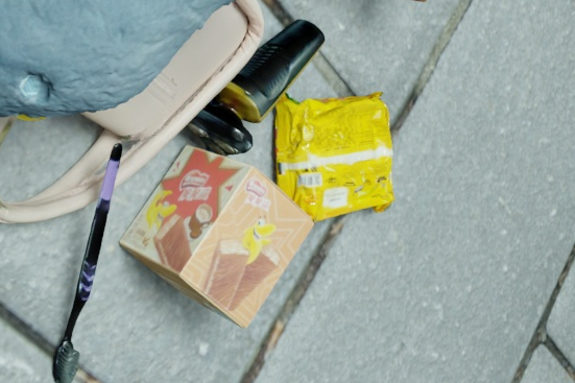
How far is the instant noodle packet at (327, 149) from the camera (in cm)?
82.8
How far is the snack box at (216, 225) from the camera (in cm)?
71.3
